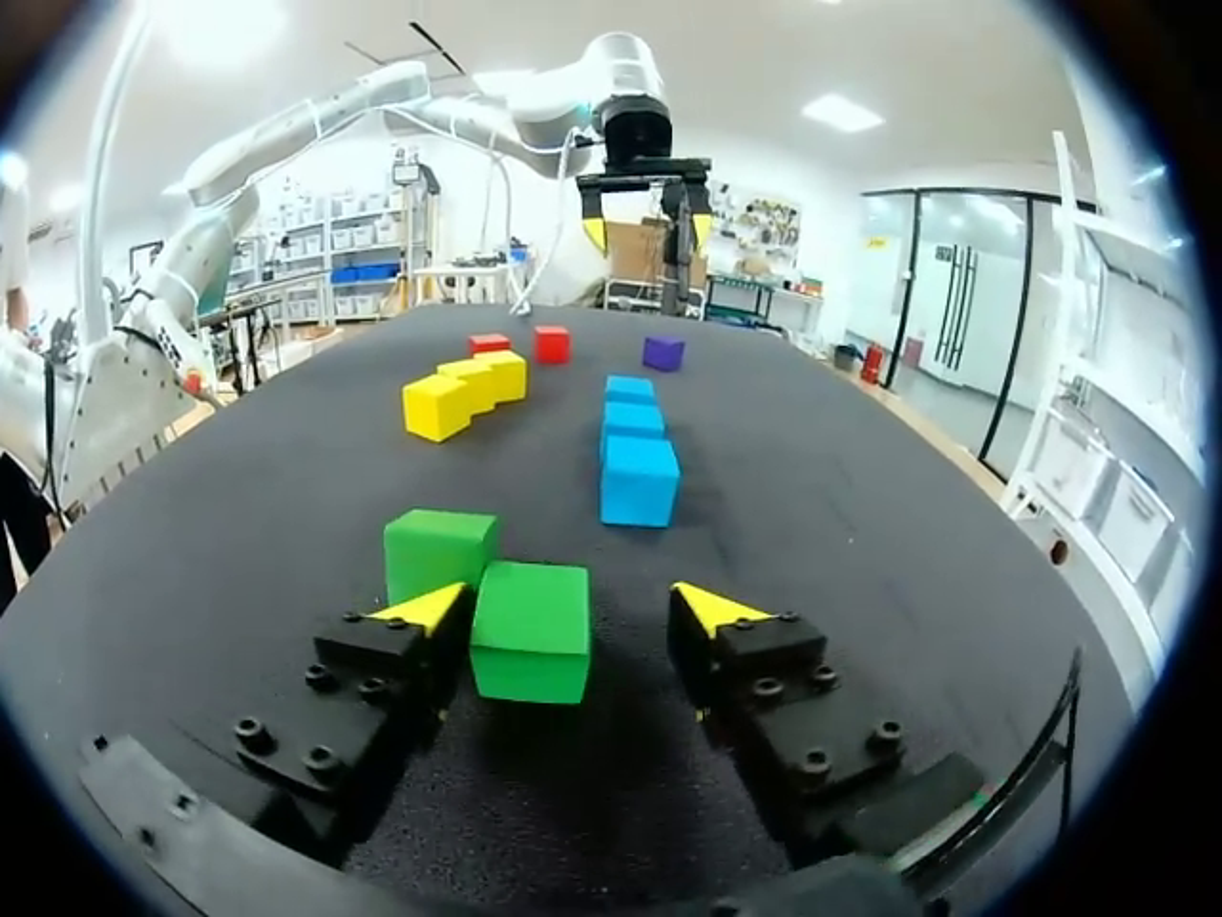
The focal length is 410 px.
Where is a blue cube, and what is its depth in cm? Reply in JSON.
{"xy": [638, 491], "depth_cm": 16.8}
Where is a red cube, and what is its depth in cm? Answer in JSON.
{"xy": [548, 335], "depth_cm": 37.6}
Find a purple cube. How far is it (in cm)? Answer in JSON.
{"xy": [663, 352], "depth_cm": 38.7}
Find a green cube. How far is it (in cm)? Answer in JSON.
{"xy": [531, 606], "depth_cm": 9.6}
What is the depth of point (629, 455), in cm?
17.3
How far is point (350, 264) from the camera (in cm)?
388.2
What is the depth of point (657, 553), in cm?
16.1
